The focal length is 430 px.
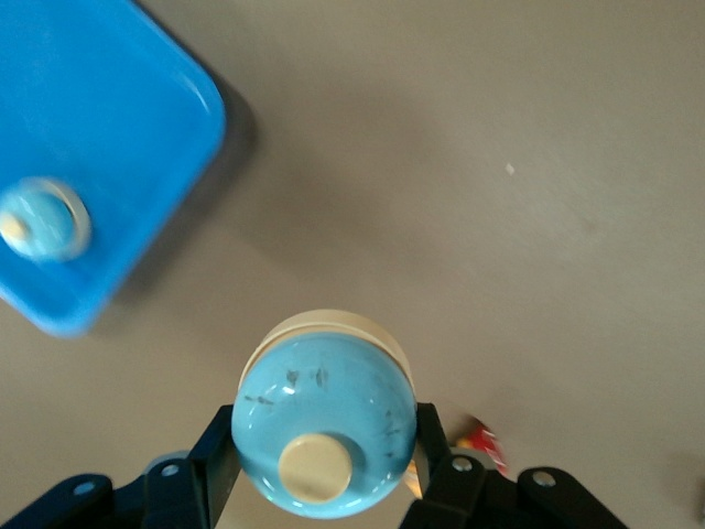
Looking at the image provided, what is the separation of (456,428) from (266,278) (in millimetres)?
202

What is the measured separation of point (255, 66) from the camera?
30.3cm

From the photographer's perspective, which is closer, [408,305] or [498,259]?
[498,259]

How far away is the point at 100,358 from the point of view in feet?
1.305

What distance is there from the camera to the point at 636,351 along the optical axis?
31.6cm

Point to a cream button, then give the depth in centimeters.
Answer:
[315,468], 11.1 centimeters

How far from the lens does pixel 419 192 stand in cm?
31.0

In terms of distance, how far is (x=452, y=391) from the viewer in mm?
349

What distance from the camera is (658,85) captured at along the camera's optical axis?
26.7 centimetres

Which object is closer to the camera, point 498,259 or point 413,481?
point 498,259

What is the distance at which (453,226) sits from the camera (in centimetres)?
31.2

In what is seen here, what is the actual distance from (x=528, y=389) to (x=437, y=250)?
0.135 meters

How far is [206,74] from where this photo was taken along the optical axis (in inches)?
10.98

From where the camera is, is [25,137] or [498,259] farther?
[25,137]

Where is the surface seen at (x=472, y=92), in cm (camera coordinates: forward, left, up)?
(28.6, -7.9, 11.7)

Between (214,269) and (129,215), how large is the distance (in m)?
0.082

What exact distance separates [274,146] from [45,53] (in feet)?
0.624

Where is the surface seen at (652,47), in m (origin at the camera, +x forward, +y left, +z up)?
(0.262, -0.185, 0.136)
